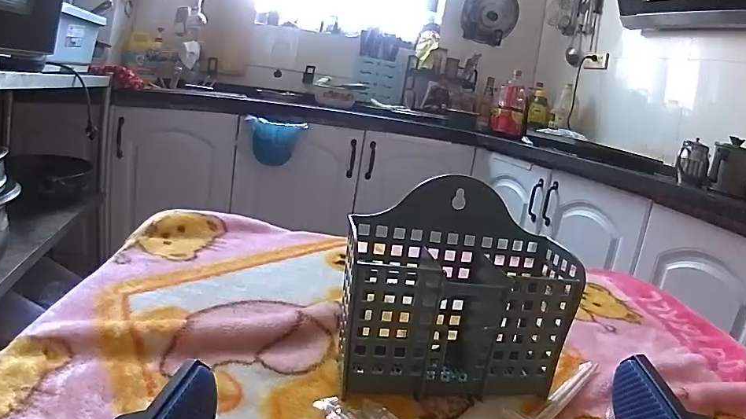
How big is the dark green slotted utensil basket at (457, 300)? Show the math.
Real size ≈ 17.6 cm
Opposite edges: (462, 175), (462, 394)
Size in the image = 394 − 175 = 219 px
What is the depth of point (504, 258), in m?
0.42
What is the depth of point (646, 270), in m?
0.99
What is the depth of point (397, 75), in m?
2.10
